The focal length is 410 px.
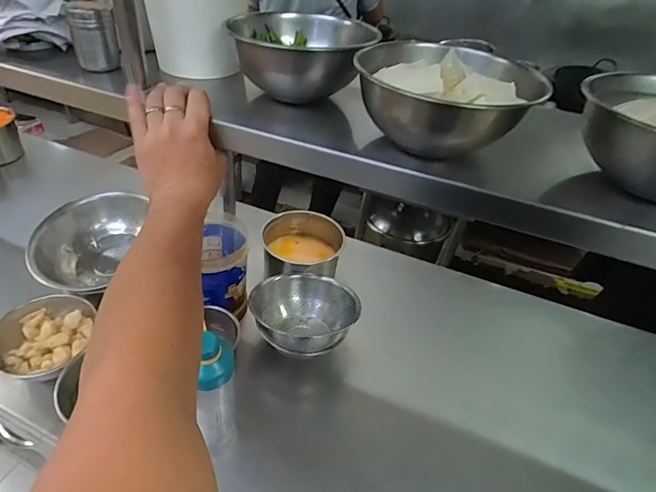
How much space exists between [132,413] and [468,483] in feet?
2.074

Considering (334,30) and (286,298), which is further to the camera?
(286,298)

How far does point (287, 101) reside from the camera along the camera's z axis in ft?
1.565

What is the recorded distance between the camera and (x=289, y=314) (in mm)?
781

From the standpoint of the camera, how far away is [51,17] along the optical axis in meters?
0.513

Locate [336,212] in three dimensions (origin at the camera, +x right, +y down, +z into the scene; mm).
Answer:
(37, -170, 2109)

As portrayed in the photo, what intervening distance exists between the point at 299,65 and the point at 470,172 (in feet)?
0.689

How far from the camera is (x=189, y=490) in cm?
19.3

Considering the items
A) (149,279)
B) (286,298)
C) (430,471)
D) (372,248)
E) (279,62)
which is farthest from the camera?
(372,248)

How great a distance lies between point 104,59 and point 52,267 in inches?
17.66

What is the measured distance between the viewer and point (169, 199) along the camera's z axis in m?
0.384

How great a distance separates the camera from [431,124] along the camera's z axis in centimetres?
38.2

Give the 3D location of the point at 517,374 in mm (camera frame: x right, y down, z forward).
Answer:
(424, 290, 984)

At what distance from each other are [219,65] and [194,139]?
15.4 cm

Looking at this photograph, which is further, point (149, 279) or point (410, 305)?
point (410, 305)

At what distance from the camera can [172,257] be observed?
1.034 ft

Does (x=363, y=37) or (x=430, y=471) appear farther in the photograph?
(x=430, y=471)

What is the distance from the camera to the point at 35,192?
1.287 meters

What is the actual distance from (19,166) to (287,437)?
47.78 inches

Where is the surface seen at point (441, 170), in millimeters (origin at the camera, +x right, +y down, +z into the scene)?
(110, -74, 422)

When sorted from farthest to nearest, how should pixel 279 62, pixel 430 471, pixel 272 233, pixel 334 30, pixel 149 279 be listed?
pixel 272 233 > pixel 430 471 > pixel 334 30 > pixel 279 62 > pixel 149 279

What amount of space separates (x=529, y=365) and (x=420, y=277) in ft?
0.990

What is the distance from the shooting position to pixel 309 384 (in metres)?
0.739
